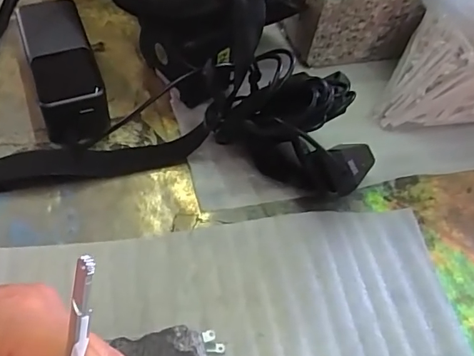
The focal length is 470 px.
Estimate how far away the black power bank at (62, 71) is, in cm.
41.1
